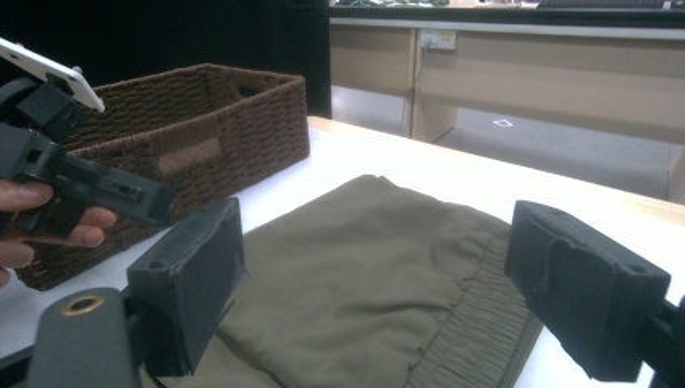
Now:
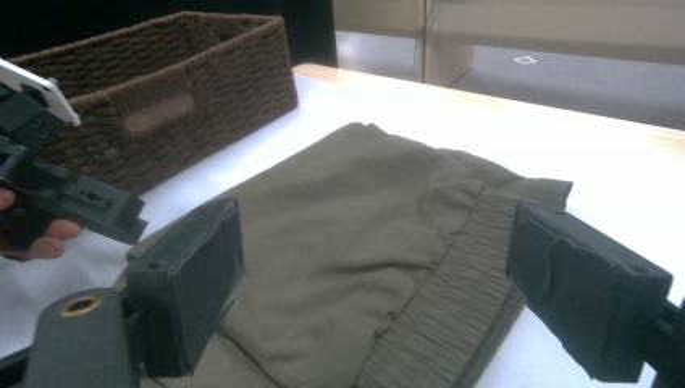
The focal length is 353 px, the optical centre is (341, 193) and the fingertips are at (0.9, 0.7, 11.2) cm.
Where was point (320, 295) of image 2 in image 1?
[349, 331]
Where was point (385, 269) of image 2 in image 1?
[408, 309]
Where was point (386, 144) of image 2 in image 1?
[399, 196]
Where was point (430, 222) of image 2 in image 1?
[444, 268]
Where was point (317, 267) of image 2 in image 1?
[343, 306]
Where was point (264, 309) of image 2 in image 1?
[297, 344]
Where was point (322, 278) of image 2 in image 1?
[349, 316]
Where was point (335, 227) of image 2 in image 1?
[356, 269]
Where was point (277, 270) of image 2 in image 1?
[304, 308]
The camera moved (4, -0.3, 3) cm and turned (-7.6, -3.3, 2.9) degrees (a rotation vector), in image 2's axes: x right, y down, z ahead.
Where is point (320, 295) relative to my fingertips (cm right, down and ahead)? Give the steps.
Same point in image 1: (349, 331)
Lens distortion: small
Without the rotation = (349, 331) rotated by (7.6, 3.3, -2.9) degrees = (374, 279)
Parallax in x = 374 - 320 = 54 px
Pixels from centre = 374 - 341 = 33 px
Depth = (focal length * move right - pixels from centre * move ahead) / parallax = (353 * 4 - 33 * 3) / 54 = (1412 - 99) / 54 = 1313 / 54 = 24.3 cm
Right of the camera = (x - centre x) * depth / focal length = (320 - 341) * 24.3 / 353 = -1.4 cm
Down from the camera = (y - centre y) * depth / focal length = (295 - 193) * 24.3 / 353 = 7.0 cm
From the fingertips = (right, down, depth) - fingertips = (-1.4, 7.0, 24.3) - (0.9, 0.7, 11.2) = (-2.3, 6.3, 13.1) cm
Between the fingers? no
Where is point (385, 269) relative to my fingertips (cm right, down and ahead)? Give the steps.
Same point in image 1: (408, 309)
Lens distortion: small
Without the rotation = (408, 309) rotated by (7.6, 3.3, -2.9) degrees = (431, 256)
Parallax in x = 431 - 385 = 46 px
Pixels from centre = 431 - 341 = 90 px
Depth = (focal length * move right - pixels from centre * move ahead) / parallax = (353 * 4 - 90 * 3) / 46 = (1412 - 270) / 46 = 1142 / 46 = 24.8 cm
Right of the camera = (x - centre x) * depth / focal length = (385 - 341) * 24.8 / 353 = 3.1 cm
Down from the camera = (y - centre y) * depth / focal length = (269 - 193) * 24.8 / 353 = 5.3 cm
From the fingertips = (right, down, depth) - fingertips = (3.1, 5.3, 24.8) - (0.9, 0.7, 11.2) = (2.2, 4.6, 13.6) cm
Between the fingers? no
